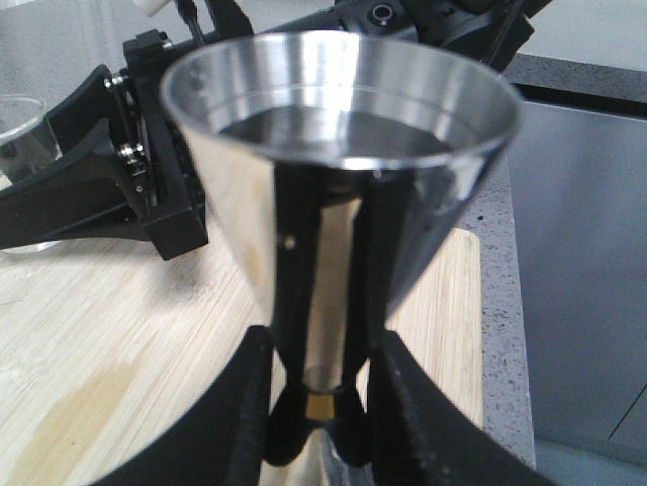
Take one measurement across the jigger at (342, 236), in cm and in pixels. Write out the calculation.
Physical size ≈ 9.8 cm
Edge pixels: (342, 33), (342, 463)
Size in pixels = 463 − 33 = 430 px
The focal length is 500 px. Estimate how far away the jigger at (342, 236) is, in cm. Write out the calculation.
Distance = focal length × physical size ÷ size in pixels = 500 × 9.8 ÷ 430 = 11.4 cm
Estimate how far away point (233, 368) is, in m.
0.10
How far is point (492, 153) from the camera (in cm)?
9.4
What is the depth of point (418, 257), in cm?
9.4
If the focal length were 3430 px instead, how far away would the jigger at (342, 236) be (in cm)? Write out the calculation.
Distance = focal length × physical size ÷ size in pixels = 3430 × 9.8 ÷ 430 = 78.2 cm
